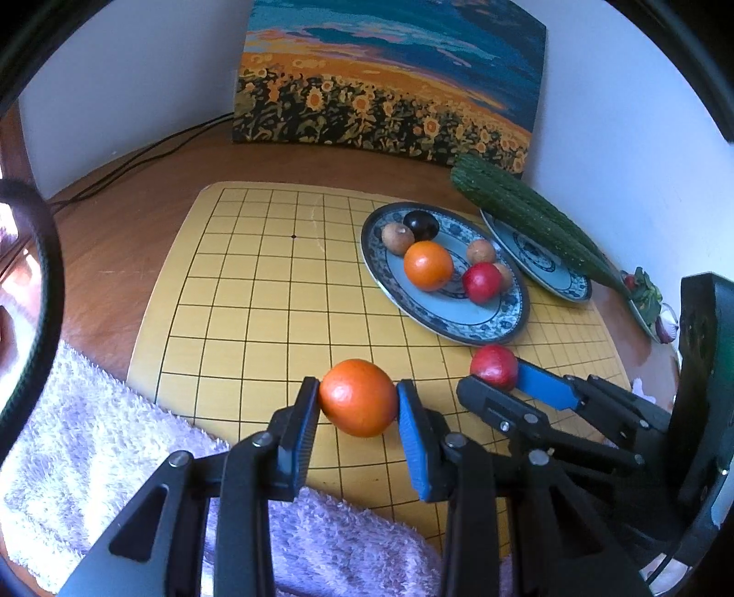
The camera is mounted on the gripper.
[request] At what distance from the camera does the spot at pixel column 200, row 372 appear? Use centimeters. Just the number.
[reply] 12.9
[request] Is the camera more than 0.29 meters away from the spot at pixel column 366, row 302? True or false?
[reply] false
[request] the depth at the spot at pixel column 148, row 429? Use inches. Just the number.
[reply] 3.8
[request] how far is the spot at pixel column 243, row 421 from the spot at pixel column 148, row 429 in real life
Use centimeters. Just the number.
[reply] 4.9
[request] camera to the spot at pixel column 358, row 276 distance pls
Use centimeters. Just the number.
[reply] 19.3
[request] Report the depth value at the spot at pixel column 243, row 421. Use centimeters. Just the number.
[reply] 12.2
